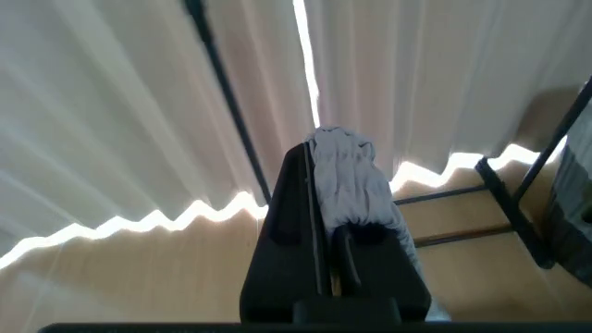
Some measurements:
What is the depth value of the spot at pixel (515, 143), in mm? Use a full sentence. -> The distance between the lens and the spot at pixel (515, 143) is 1034 millimetres.
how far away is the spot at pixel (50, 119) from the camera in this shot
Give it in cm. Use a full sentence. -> The spot at pixel (50, 119) has a depth from the camera of 80.4 centimetres.
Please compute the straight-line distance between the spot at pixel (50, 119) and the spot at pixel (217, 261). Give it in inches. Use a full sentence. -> The estimated distance from the spot at pixel (217, 261) to the spot at pixel (50, 119) is 25.5 inches.
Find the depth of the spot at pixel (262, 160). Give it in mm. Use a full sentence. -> Measured from the camera, the spot at pixel (262, 160) is 968 millimetres away.
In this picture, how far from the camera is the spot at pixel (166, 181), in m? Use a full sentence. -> Seen from the camera, the spot at pixel (166, 181) lies at a depth of 1.057 metres.
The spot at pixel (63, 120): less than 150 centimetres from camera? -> Yes.
